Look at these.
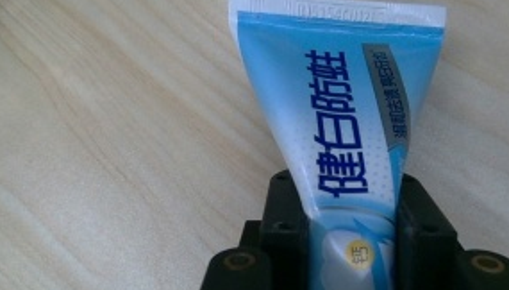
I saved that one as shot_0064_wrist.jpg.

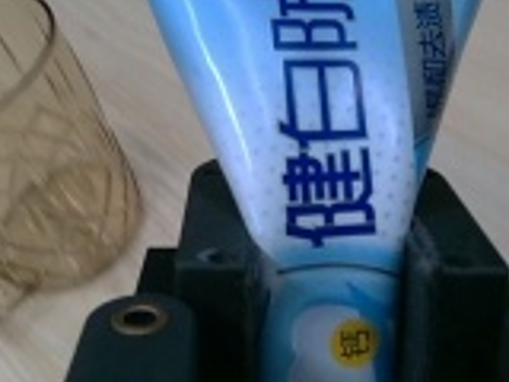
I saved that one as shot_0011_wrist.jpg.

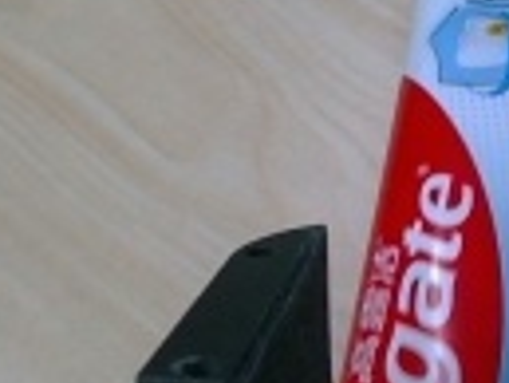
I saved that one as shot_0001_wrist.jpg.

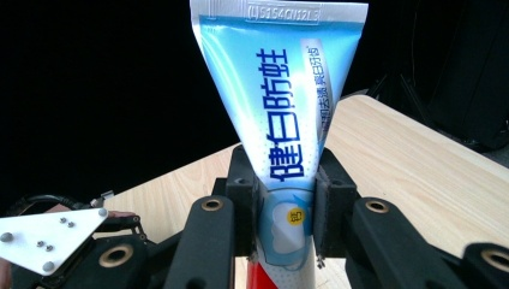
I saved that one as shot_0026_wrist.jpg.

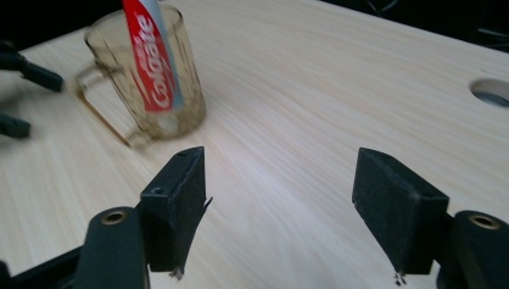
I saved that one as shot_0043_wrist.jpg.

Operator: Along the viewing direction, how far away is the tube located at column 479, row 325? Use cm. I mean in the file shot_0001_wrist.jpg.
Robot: Close to 13.7 cm.
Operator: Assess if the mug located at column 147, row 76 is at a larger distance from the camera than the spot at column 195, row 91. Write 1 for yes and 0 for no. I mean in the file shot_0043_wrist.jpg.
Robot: 0
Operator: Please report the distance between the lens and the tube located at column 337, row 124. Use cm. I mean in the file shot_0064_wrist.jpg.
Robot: Approximately 8.4 cm.
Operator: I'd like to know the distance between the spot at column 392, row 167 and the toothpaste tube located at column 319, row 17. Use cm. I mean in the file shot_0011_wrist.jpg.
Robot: It's about 1.9 cm.
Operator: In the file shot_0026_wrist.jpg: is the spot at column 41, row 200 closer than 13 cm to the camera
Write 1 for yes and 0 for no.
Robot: 0
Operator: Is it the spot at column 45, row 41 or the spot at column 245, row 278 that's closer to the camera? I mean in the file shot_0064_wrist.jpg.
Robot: It's the spot at column 245, row 278.
